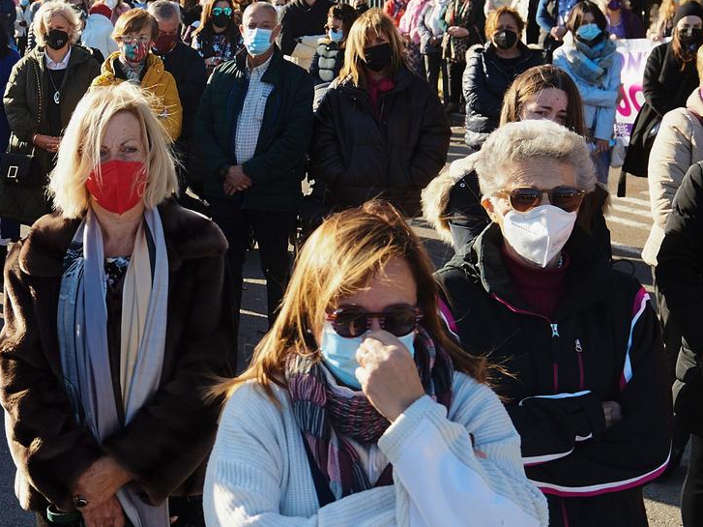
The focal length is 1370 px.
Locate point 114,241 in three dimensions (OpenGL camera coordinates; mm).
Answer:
(-604, 59, -3474)

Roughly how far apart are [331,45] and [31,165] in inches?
257

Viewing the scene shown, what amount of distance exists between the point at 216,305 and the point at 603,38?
7.13 m

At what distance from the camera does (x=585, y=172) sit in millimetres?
3419

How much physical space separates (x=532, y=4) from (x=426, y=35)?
2.16 metres

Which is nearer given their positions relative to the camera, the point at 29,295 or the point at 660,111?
the point at 29,295

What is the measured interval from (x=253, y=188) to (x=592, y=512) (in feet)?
14.4

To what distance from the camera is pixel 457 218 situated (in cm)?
474

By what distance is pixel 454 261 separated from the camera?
3477 millimetres

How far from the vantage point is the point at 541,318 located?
3.27 meters

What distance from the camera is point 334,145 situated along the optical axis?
7195mm

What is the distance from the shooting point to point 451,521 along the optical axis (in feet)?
7.88

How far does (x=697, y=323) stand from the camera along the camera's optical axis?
4.63 metres

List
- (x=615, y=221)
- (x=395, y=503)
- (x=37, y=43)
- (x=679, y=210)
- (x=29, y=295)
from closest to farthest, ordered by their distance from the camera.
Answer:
(x=395, y=503), (x=29, y=295), (x=679, y=210), (x=37, y=43), (x=615, y=221)

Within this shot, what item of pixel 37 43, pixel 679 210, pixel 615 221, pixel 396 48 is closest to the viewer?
pixel 679 210

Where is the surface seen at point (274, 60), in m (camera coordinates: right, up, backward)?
(-0.43, 1.11, -7.59)

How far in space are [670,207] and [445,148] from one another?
2.11 m

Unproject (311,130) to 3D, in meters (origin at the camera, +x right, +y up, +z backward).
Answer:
(-0.22, 0.71, -7.44)

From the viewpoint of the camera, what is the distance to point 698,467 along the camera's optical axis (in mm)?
4663

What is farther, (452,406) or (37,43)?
(37,43)

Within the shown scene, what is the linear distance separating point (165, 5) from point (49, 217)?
6334 mm

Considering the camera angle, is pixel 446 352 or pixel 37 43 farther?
pixel 37 43

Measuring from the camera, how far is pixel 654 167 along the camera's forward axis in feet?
19.4
